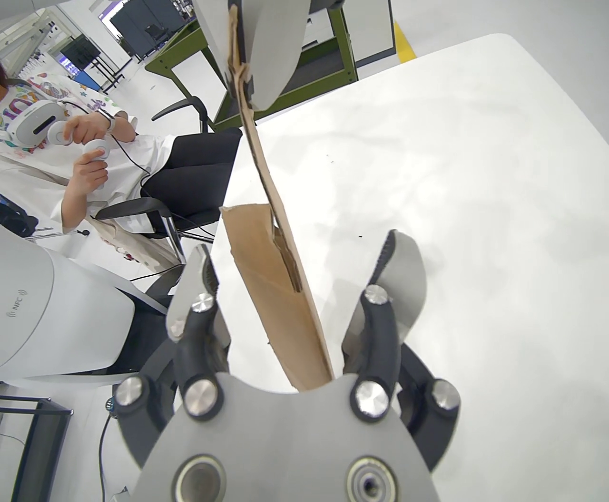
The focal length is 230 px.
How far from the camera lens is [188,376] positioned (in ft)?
0.20

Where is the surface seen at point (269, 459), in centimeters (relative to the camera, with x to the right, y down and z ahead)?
(-0.7, 5.0, 4.8)

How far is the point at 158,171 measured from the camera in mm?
704

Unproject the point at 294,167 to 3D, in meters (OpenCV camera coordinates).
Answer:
(-0.014, -0.139, 0.445)

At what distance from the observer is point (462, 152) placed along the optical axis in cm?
30.4

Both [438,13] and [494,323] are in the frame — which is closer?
[494,323]

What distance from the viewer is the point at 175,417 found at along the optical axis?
53mm

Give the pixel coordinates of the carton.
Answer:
(275, 284)

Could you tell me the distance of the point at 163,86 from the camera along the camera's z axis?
260.4 centimetres

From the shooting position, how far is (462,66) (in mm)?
365

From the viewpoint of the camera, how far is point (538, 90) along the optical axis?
0.946 feet

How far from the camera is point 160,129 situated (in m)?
2.15

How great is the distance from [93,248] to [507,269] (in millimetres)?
2636

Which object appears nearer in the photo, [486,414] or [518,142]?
[486,414]

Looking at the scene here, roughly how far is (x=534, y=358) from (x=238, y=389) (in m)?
0.27

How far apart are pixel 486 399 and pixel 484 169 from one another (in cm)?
26.4

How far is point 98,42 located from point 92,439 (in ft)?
16.65

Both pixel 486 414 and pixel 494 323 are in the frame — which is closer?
pixel 486 414
